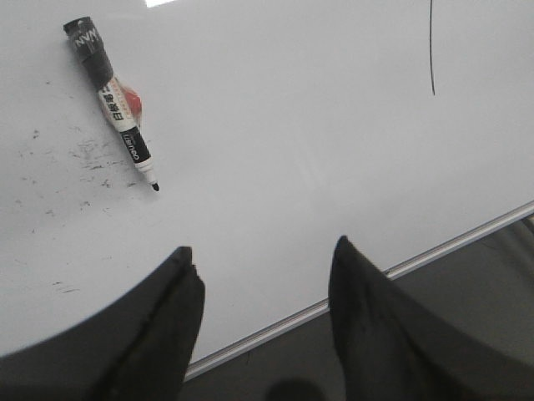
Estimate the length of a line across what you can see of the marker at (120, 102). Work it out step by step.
Actual span ≈ 12.9 cm
Opposite edges: (80, 18), (156, 178)
Span in pixels = √((156 − 80)² + (178 − 18)²) = 177 px
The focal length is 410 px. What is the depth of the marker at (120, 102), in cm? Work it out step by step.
Depth = focal length × actual span / span in pixels = 410 × 12.9 / 177 = 29.9 cm
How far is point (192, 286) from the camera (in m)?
0.112
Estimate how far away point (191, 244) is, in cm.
39.3
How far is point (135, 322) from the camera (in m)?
0.077
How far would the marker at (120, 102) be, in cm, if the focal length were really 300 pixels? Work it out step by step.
Depth = focal length × actual span / span in pixels = 300 × 12.9 / 177 = 21.9 cm
